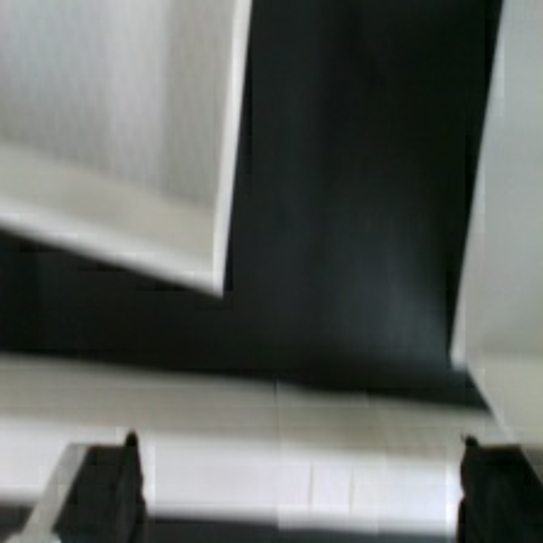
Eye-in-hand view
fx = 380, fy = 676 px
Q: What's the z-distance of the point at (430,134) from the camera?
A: 18.8 cm
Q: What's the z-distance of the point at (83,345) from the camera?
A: 19.4 cm
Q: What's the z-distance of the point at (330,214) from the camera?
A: 19.2 cm
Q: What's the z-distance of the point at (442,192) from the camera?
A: 19.5 cm
